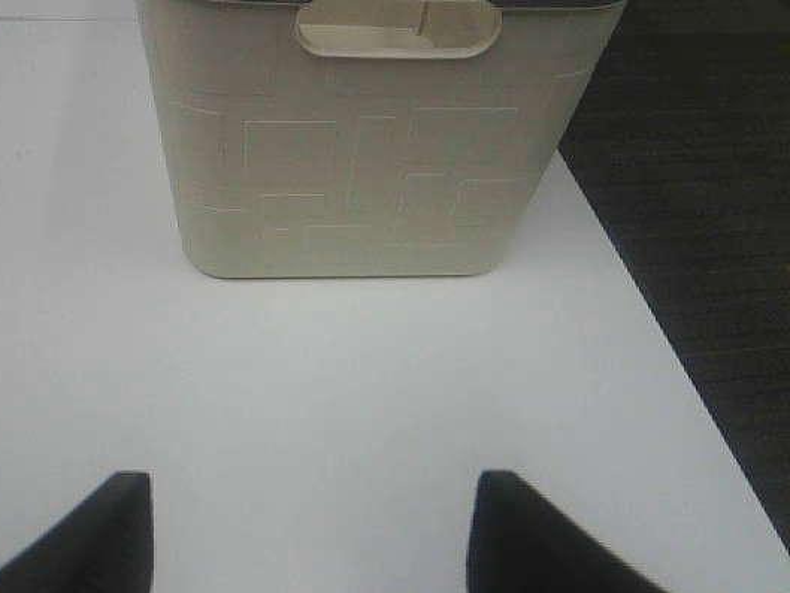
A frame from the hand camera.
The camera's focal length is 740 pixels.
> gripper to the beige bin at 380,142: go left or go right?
right
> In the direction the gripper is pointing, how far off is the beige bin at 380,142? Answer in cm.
25.3 centimeters
